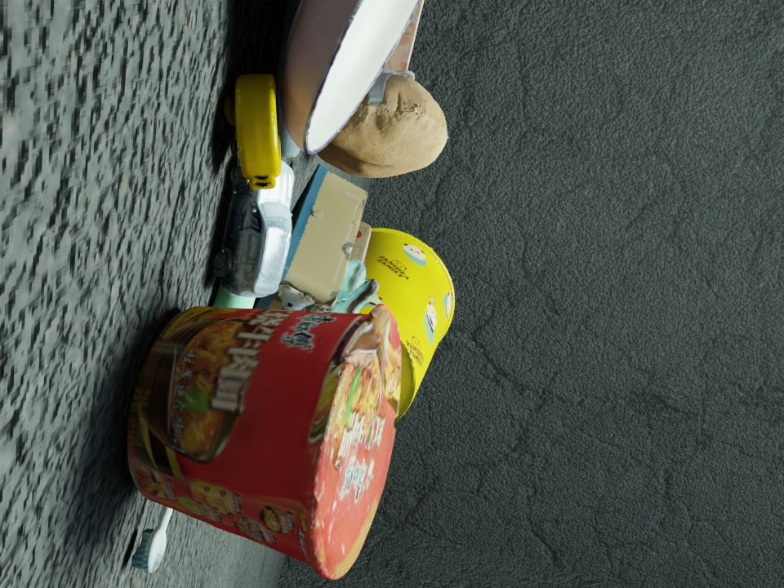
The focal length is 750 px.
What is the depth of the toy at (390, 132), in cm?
77.1
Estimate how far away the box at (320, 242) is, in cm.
67.4
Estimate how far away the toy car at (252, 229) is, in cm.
46.8
